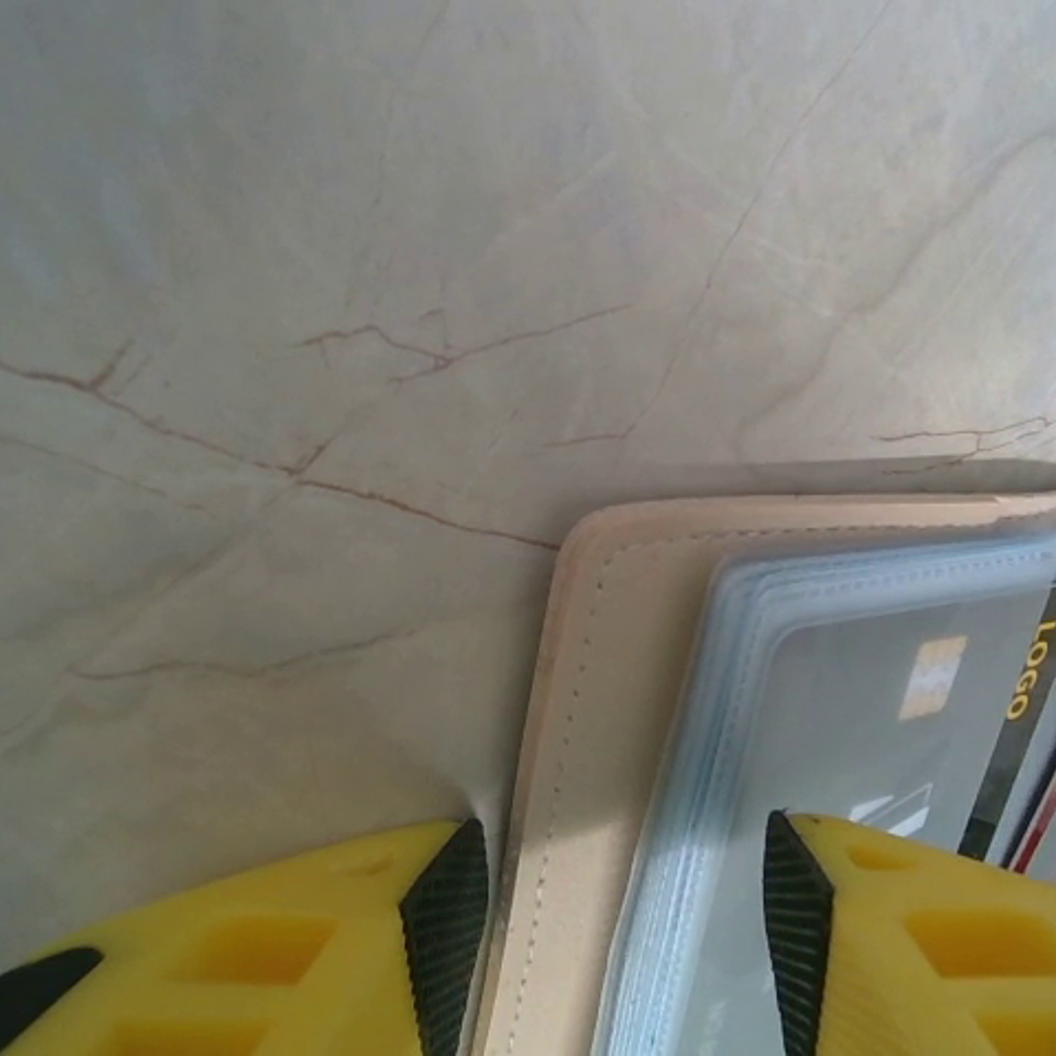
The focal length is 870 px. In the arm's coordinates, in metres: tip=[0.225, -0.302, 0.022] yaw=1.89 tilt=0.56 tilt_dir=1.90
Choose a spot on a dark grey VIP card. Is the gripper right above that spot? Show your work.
Dark grey VIP card: at (889, 727)
Where the gripper would land: (606, 841)
Gap right in the picture ≈ 0.035 m
Gap up in the picture ≈ 0.005 m
Picture right, in the arm's axes = (cos(yaw), sin(yaw)) = (cos(1.89), sin(1.89)) = (-0.314, 0.949)
Picture up, in the arm's axes = (-sin(yaw), cos(yaw)) = (-0.949, -0.314)
Move = gap right * picture right + gap up * picture up = 0.035 * (-0.314, 0.949) + 0.005 * (-0.949, -0.314) = (-0.016, 0.032) m
New position = tip + move = (0.225, -0.302) + (-0.016, 0.032) = (0.209, -0.270) m
Length of the move = sqrt((-0.016)^2 + 0.032^2) = 0.036 m
Lined up (within 0.02 m)? 0.036 >= 0.02, so no
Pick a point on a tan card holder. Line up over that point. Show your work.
Tan card holder: at (581, 727)
Where the gripper would land: (606, 841)
Gap right in the picture ≈ -0.002 m
Gap up in the picture ≈ 0.015 m
Picture right, in the arm's axes = (cos(yaw), sin(yaw)) = (cos(1.89), sin(1.89)) = (-0.314, 0.949)
Picture up, in the arm's axes = (-sin(yaw), cos(yaw)) = (-0.949, -0.314)
Move = gap right * picture right + gap up * picture up = -0.002 * (-0.314, 0.949) + 0.015 * (-0.949, -0.314) = (-0.014, -0.007) m
New position = tip + move = (0.225, -0.302) + (-0.014, -0.007) = (0.211, -0.309) m
Length of the move = sqrt((-0.014)^2 + (-0.007)^2) = 0.016 m
Lined up to begin with (within 0.02 m)? 0.016 < 0.02, so yes
